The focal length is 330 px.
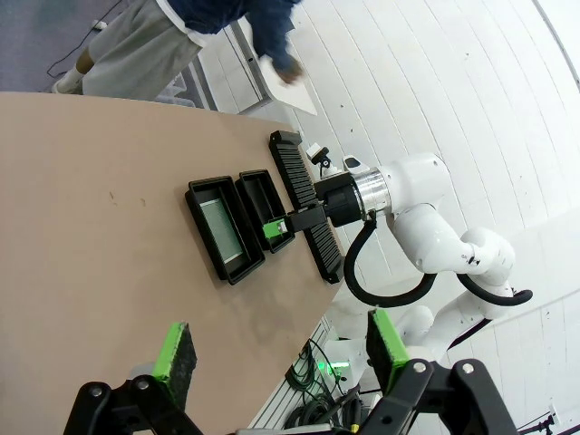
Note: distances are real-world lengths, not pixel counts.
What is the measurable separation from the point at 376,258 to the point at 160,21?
183.5 centimetres

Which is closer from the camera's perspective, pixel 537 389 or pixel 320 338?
pixel 320 338

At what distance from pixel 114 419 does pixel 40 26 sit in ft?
6.71

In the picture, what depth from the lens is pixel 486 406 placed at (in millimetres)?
72

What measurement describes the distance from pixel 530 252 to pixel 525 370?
94.8cm

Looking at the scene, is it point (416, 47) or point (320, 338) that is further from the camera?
point (416, 47)

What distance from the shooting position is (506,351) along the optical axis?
1.88 meters

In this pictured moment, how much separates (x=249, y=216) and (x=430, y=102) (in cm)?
169.0

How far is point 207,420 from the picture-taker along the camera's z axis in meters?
0.41

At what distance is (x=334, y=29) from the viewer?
2.00m

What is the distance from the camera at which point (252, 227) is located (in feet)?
2.18

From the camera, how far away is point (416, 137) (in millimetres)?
1938

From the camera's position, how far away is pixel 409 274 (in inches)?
80.03

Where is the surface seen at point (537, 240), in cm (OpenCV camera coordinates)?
(161.8, 12.4, 168.9)

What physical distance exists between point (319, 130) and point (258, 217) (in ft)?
5.38

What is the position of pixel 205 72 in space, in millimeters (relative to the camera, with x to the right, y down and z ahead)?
(-690, -1232, 2470)

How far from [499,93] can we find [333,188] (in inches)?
72.13

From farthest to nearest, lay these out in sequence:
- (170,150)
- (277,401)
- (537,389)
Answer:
(537,389) > (277,401) > (170,150)

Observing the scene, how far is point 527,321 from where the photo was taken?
179.2 cm

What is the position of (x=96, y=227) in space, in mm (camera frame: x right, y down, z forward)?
(-250, 7, 377)

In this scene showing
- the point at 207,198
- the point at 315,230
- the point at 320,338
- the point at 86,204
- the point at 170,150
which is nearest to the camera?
the point at 86,204

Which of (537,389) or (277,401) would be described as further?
(537,389)

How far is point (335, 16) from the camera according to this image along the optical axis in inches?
77.32
